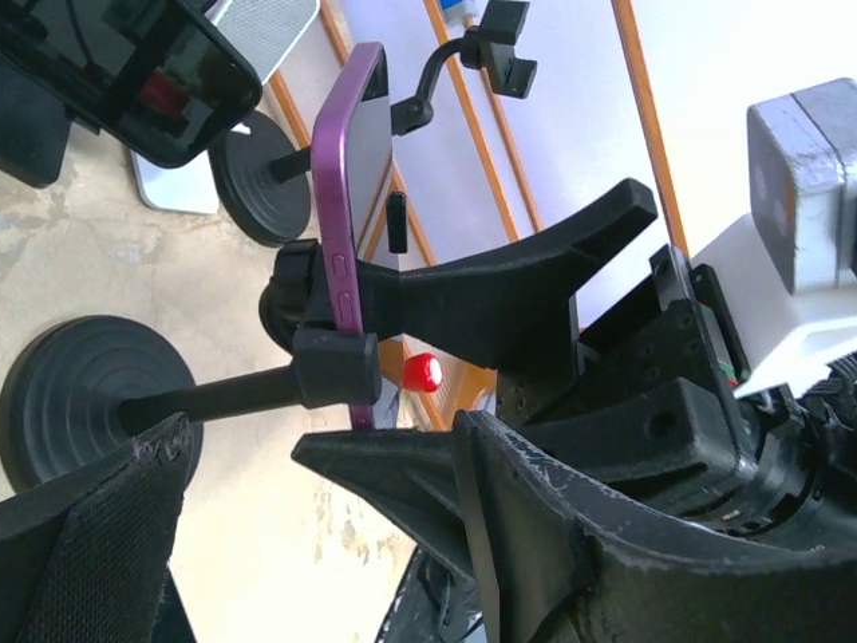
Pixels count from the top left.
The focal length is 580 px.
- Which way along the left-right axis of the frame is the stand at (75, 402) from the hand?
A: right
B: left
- B
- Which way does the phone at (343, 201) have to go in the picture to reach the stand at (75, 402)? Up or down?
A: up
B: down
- B
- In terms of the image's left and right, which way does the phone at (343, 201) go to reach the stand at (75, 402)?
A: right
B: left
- B
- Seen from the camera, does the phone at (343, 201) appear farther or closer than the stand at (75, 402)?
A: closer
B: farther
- A
